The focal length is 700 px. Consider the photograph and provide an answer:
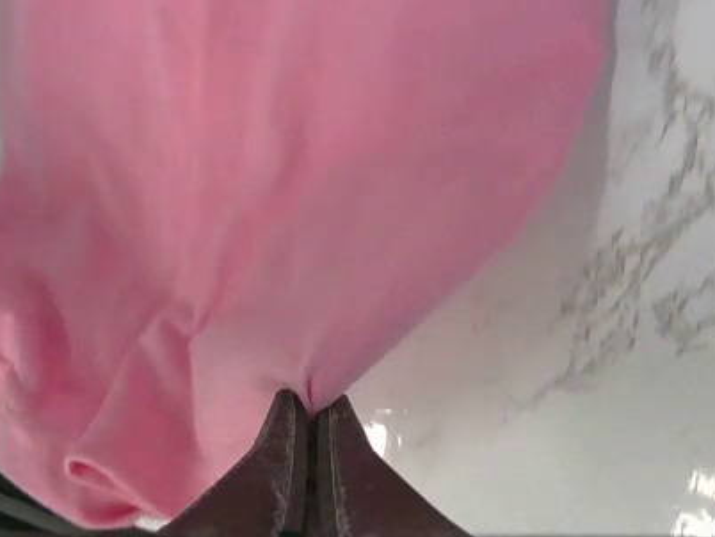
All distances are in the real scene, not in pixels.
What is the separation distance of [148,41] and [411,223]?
11.5cm

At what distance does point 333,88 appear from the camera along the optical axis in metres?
0.223

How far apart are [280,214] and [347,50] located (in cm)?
5.6

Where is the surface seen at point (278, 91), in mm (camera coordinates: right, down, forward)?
(-26, -57, 229)

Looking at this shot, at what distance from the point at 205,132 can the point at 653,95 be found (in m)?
0.141

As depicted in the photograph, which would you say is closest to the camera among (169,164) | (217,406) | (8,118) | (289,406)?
(289,406)

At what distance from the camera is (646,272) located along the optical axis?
8.07 inches

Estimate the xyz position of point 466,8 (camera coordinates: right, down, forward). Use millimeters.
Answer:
(31, -74, 204)

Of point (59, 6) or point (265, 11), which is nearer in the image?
point (265, 11)

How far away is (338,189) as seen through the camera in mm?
225

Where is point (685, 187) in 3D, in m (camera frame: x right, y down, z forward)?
(0.091, -0.022, 0.198)

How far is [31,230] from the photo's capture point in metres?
0.274

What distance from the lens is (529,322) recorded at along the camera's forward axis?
219 millimetres

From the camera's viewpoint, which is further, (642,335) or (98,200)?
(98,200)

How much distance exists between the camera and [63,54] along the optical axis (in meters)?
0.261

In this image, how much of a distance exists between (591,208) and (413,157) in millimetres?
54

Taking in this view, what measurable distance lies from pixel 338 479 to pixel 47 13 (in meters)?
0.239

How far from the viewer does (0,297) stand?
22.6cm

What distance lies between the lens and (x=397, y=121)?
0.216 m

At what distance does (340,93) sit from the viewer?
22.2 centimetres

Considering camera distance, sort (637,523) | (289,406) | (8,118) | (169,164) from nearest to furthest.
(289,406) < (637,523) < (169,164) < (8,118)

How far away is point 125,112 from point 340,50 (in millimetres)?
86

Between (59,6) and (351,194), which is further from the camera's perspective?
(59,6)
